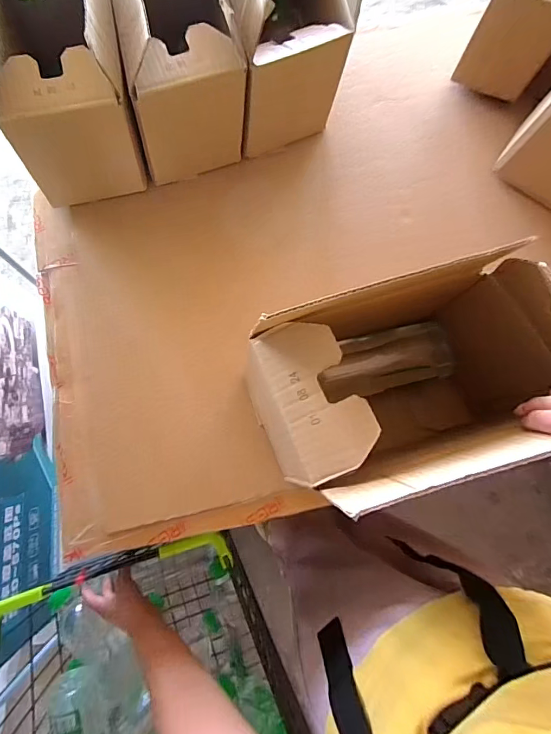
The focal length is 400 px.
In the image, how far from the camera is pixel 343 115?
0.591 metres

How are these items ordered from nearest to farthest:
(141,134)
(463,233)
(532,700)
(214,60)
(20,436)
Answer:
(532,700), (214,60), (141,134), (463,233), (20,436)

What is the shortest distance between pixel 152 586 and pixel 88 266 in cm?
55.6

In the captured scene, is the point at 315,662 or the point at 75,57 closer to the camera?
the point at 75,57

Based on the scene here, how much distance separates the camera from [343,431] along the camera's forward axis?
314 mm

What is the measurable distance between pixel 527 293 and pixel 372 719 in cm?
39.1

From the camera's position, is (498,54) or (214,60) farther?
(498,54)

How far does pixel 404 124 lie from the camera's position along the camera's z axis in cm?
58.7

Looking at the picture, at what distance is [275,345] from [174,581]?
0.596 meters

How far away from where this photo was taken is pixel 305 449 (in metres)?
0.328

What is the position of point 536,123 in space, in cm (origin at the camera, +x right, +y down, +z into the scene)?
(32.1, -30.8, 51.2)

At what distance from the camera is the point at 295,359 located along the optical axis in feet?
1.071

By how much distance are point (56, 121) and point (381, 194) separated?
17.04 inches

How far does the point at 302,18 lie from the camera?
0.538 meters

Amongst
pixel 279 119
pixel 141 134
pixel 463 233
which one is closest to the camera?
pixel 141 134

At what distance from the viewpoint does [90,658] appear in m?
0.635

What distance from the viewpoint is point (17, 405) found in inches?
34.22

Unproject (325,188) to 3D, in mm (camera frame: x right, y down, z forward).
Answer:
(70, -264, 572)

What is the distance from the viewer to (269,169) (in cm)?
56.5

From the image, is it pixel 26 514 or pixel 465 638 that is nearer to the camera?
pixel 465 638

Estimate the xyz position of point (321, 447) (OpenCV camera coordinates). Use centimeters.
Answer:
(3.1, 5.8, 32.2)

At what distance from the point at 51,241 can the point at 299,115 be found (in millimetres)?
381
